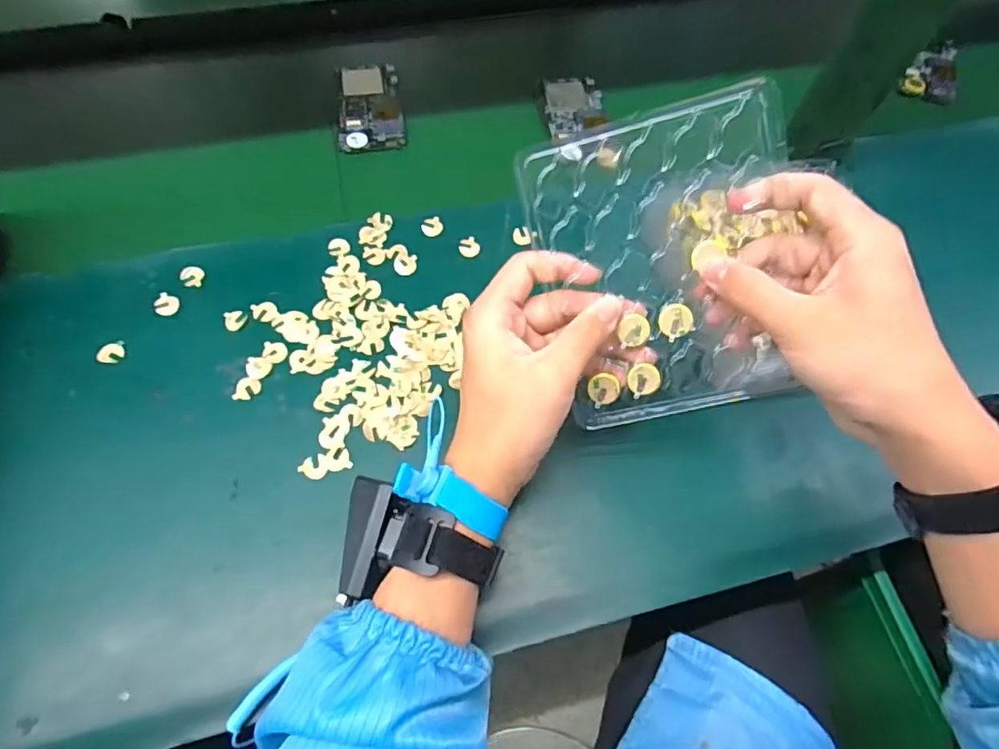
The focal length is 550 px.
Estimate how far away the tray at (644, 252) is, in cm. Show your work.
Edge pixels: (532, 243), (834, 167)
True size ≈ 18.2 cm
Size in pixels = √((834 − 532)² + (243 − 167)²) = 311 px
Distance = focal length × true size / size in pixels = 550 × 18.2 / 311 = 32.2 cm
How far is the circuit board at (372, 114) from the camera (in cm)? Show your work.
Edge pixels: (372, 65), (372, 151)
True size ≈ 8.6 cm
Size in pixels = 151 − 65 = 86 px
Distance = focal length × true size / size in pixels = 550 × 8.6 / 86 = 55.0 cm
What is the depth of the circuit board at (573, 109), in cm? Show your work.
Edge pixels: (540, 109), (603, 109)
True size ≈ 6.5 cm
Size in pixels = 603 − 540 = 63 px
Distance = focal length × true size / size in pixels = 550 × 6.5 / 63 = 56.7 cm
